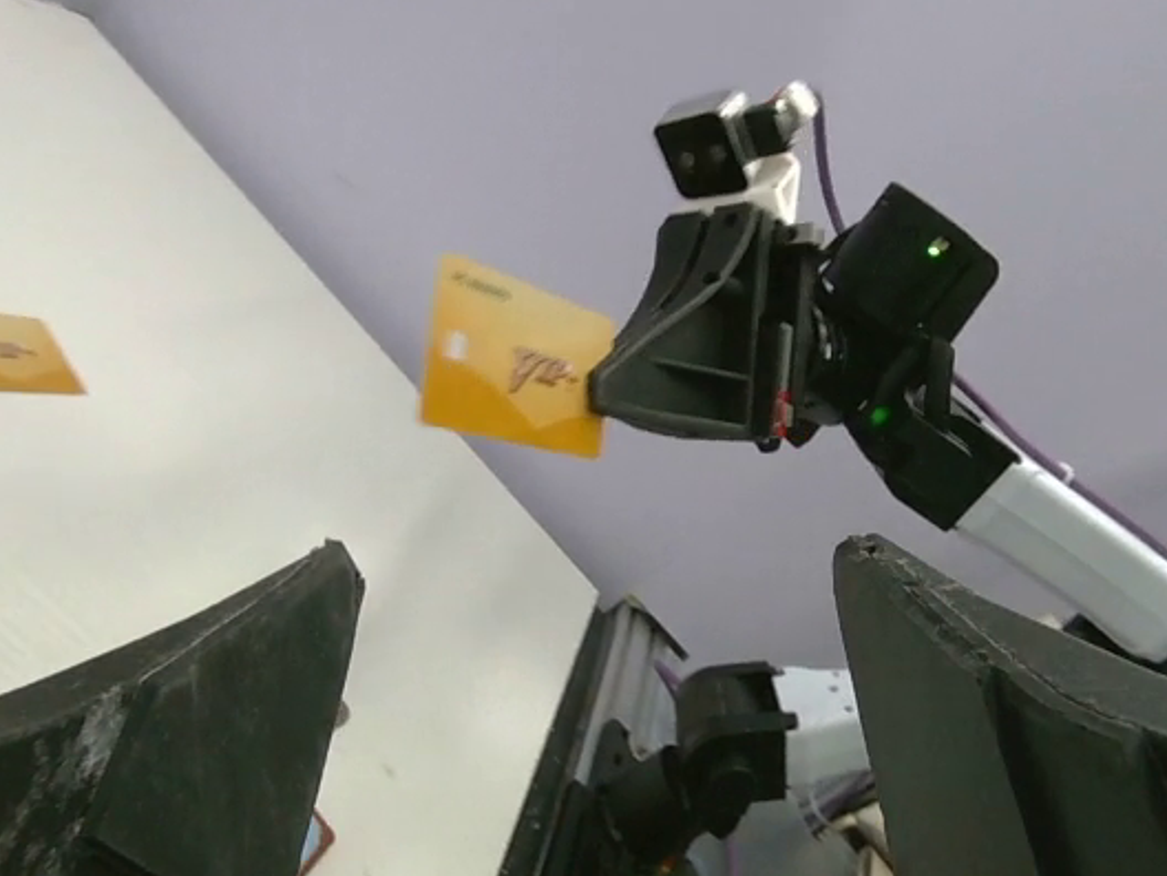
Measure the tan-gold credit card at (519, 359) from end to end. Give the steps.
True size: about 5.3 cm
Endpoints: (507, 440), (531, 287)
Size in the image = sqrt((531 - 507)^2 + (440 - 287)^2) = 155 px
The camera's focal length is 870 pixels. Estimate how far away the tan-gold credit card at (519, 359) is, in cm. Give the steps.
Distance = focal length * true size / size in the image = 870 * 5.3 / 155 = 29.7 cm
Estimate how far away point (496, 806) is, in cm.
52.3
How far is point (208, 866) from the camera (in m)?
0.10
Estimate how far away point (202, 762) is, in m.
0.10
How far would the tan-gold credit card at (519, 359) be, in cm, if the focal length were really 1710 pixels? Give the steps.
Distance = focal length * true size / size in the image = 1710 * 5.3 / 155 = 58.5 cm
